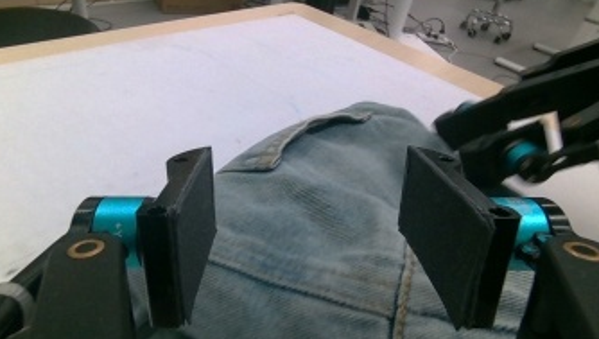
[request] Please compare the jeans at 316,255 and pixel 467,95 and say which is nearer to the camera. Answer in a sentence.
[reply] Depth-wise, of the jeans at 316,255 and pixel 467,95, the nearer is the jeans at 316,255.
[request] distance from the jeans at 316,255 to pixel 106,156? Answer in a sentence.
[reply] The direct distance between the jeans at 316,255 and pixel 106,156 works out to 16.4 cm.
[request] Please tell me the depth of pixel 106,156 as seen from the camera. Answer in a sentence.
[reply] The scene depth at pixel 106,156 is 23.8 cm.
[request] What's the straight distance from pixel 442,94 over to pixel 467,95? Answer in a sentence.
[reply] Between pixel 442,94 and pixel 467,95, the distance is 3.1 cm.
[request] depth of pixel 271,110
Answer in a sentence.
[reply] The range from the camera to pixel 271,110 is 32.1 cm.
